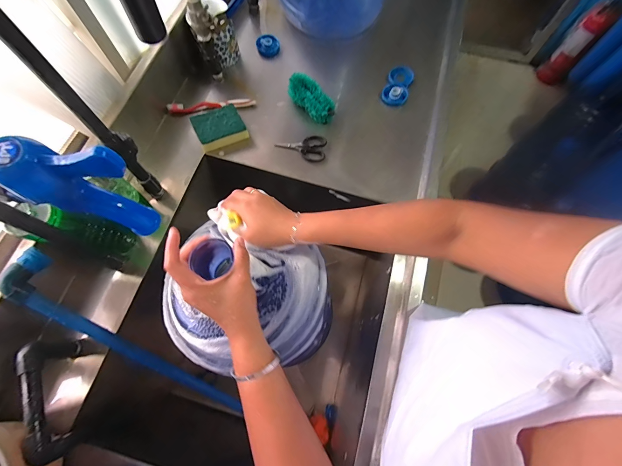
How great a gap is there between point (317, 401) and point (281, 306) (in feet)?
1.68

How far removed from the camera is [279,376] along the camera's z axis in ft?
1.18

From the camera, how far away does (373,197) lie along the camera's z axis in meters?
0.59

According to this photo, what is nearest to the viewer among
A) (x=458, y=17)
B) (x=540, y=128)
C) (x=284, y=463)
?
(x=284, y=463)

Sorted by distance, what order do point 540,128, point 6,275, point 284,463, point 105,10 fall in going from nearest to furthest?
point 284,463 < point 6,275 < point 105,10 < point 540,128

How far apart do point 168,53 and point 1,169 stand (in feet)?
1.97

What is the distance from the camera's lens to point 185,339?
1.362 feet

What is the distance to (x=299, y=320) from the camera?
0.42m

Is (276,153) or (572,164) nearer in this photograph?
(276,153)

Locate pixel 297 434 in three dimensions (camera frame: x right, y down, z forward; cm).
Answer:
(-1.5, 22.7, 32.9)

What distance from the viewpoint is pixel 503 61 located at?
187.2cm

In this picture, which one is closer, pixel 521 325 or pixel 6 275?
pixel 521 325

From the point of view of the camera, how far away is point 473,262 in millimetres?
333

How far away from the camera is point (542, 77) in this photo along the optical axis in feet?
6.02

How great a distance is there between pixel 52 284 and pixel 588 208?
1542mm

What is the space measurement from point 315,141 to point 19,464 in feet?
2.15

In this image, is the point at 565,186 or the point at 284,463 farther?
the point at 565,186

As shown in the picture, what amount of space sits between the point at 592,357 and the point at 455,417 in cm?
10.6

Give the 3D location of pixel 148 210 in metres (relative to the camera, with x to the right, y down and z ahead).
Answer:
(-0.114, -0.016, 0.206)

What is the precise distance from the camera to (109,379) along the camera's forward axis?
1.927ft

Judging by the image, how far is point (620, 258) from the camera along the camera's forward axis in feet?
0.67

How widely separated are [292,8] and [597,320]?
2.621 feet

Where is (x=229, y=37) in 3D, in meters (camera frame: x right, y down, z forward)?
(-0.177, -0.425, 0.636)
